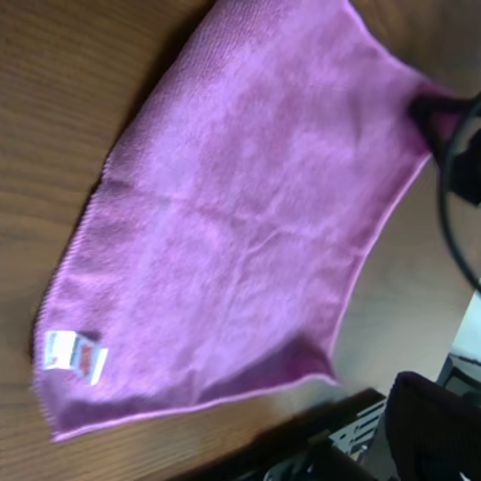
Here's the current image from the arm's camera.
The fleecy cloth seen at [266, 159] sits 22.1 centimeters from the gripper's fingertips.
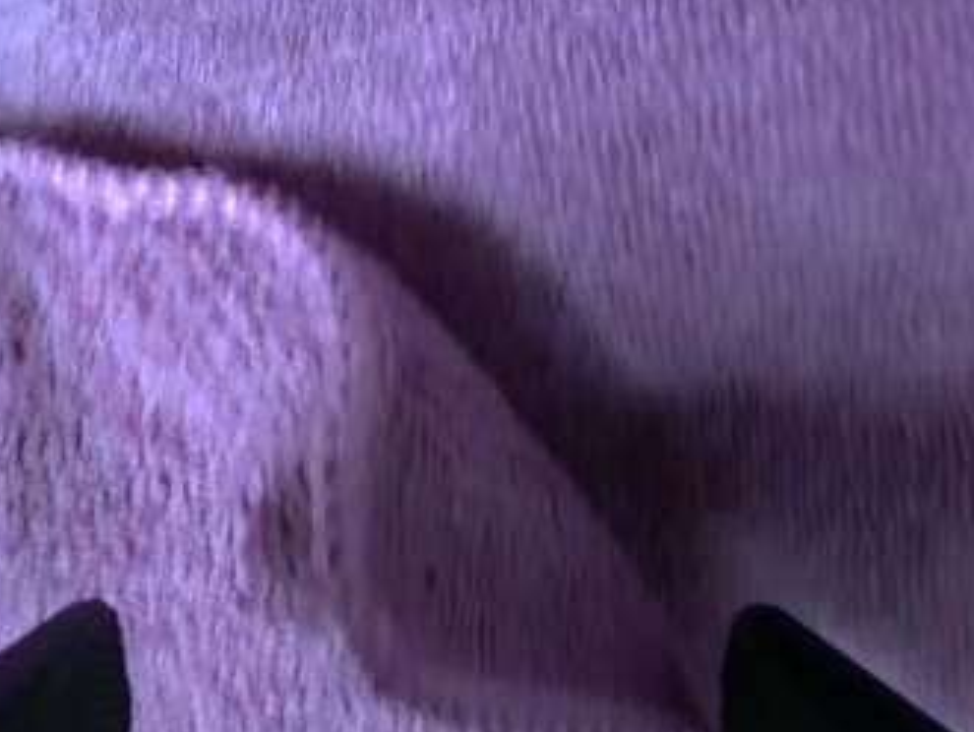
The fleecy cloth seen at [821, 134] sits 6.5 centimeters from the gripper's fingertips.
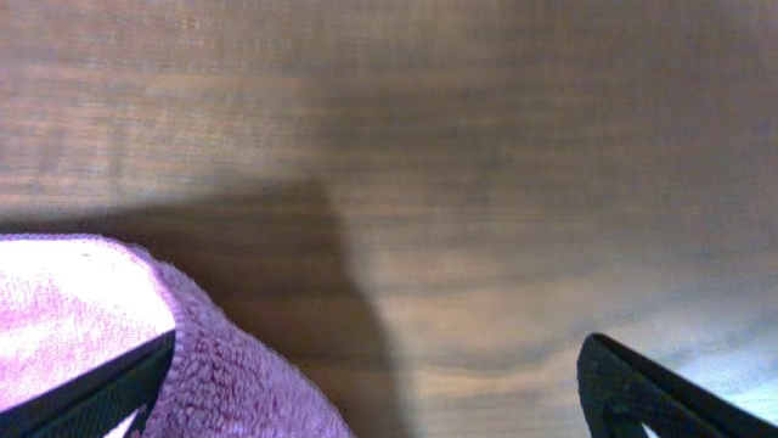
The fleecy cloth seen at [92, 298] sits 11.1 centimeters from the gripper's fingertips.
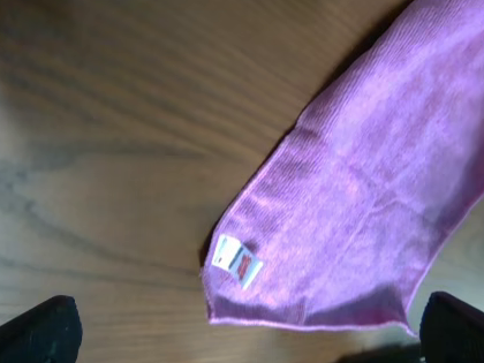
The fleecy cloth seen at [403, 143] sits 25.6 centimeters from the gripper's fingertips.
